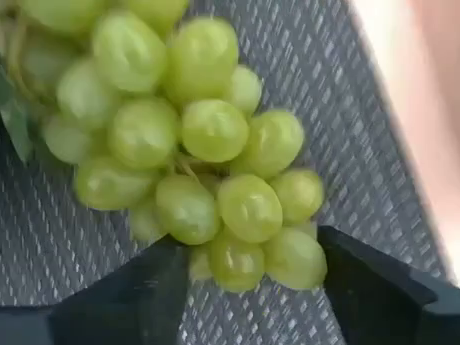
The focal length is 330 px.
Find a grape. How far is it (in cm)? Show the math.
Location: (192, 150)
Opposite edges: (181, 131), (249, 131)
Size in pixels = 249 - 181 = 68 px
Actual size ≈ 1.8 cm
Depth = focal length · actual size / size in pixels = 330 · 1.8 / 68 = 8.7 cm
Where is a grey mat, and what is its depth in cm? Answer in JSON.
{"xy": [310, 91], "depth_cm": 12.6}
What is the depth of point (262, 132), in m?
0.090
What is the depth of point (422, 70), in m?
0.121
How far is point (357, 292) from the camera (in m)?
0.081
